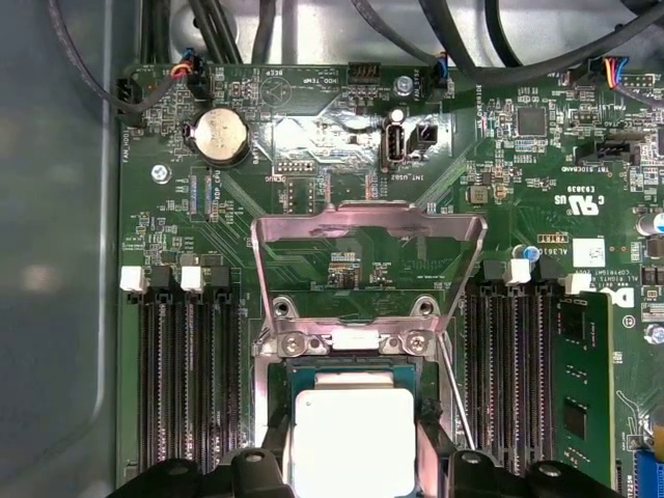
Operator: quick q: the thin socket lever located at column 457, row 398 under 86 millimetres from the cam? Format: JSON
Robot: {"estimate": false}
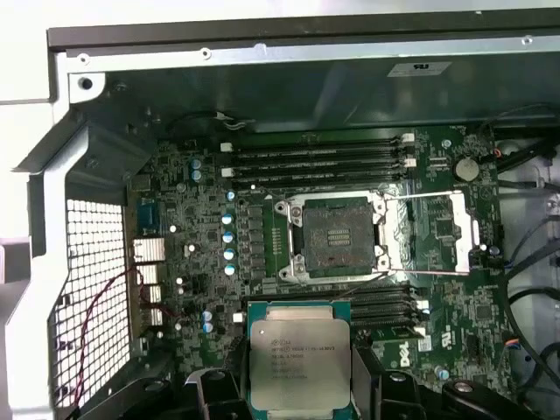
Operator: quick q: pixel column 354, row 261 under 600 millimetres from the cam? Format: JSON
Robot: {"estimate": true}
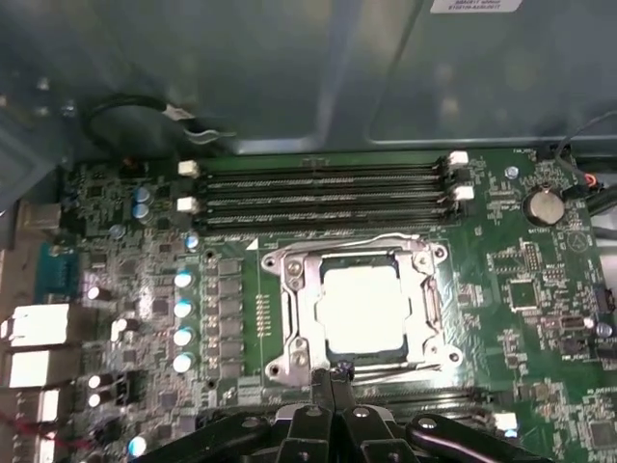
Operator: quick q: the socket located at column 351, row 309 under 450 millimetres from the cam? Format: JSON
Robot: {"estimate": true}
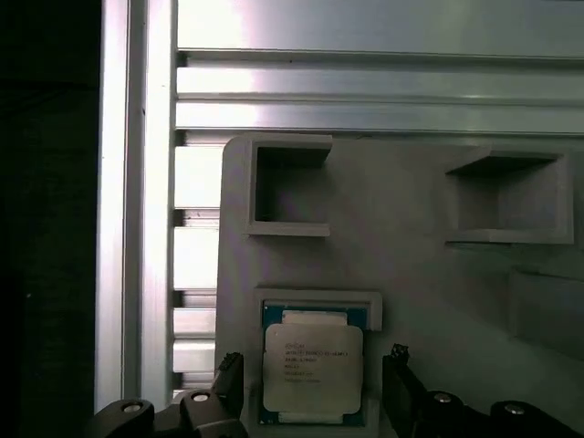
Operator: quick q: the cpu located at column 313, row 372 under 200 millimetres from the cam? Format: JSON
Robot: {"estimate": true}
